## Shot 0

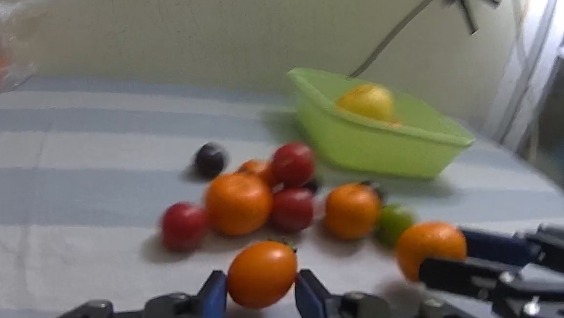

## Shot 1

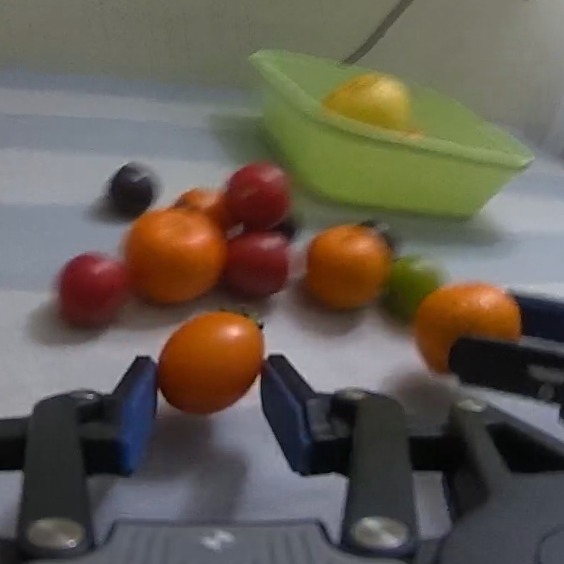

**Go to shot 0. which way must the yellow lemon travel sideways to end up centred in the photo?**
left

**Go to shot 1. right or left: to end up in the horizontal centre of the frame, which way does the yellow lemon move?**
left

